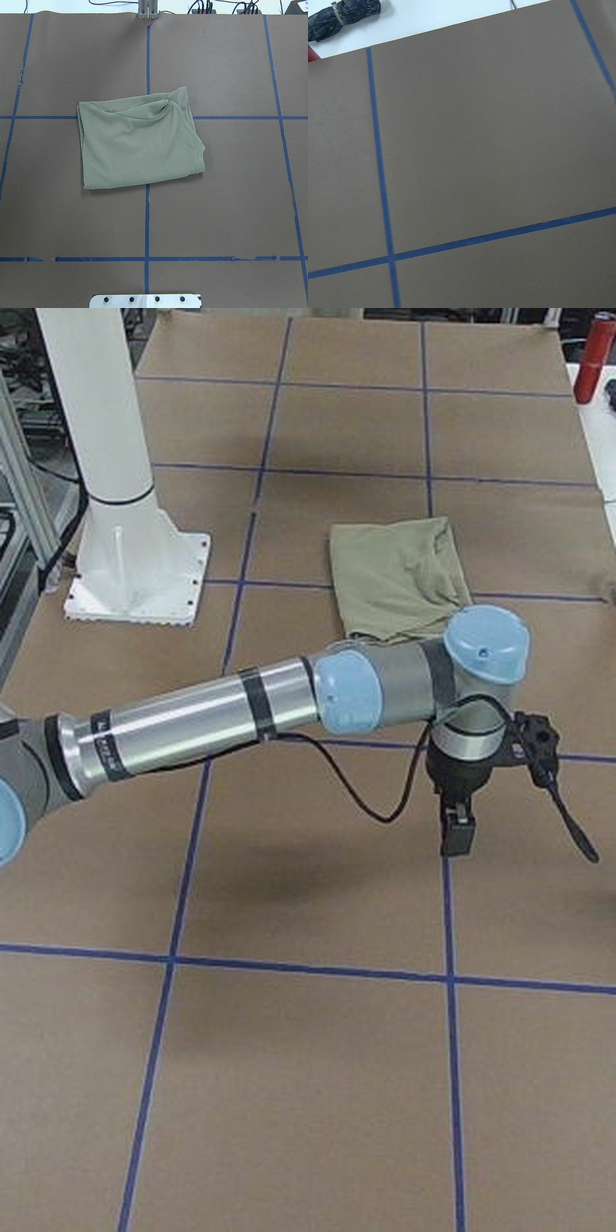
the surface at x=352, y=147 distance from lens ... 20 inches.
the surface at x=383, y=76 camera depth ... 22 inches.
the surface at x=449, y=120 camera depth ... 20 inches.
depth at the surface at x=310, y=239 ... 19 inches.
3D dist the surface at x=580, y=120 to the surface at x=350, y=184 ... 15 inches.
